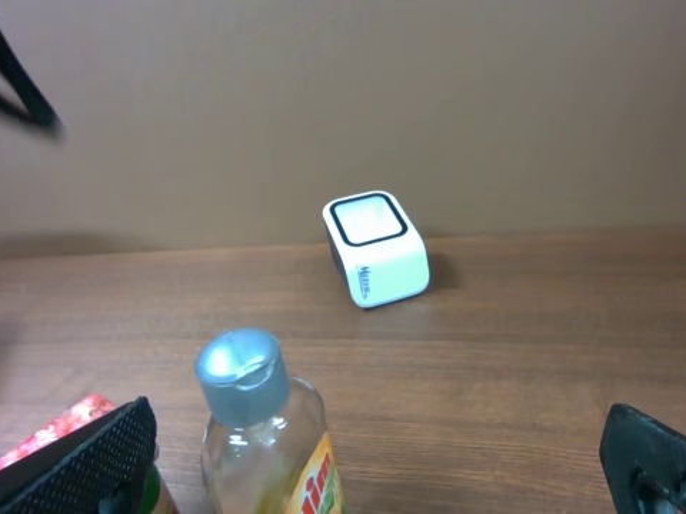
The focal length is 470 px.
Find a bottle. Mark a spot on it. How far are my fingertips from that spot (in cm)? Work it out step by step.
Where the fingertips would meet: pixel (377, 425), depth ≈ 9.5 cm
Bottle: pixel (270, 473), depth ≈ 17.5 cm
Forward = object depth − fingertip depth = 17.5 − 9.5 = 8.0 cm
Right of the fingertips ≈ -4.1 cm
Down from the fingertips ≈ 4.8 cm
Total distance = √(forward² + right² + down²) = √(8.0² + (-4.1)² + 4.8²) = 10.2 cm
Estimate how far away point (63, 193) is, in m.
0.717
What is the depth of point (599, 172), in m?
0.558
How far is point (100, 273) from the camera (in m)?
0.684
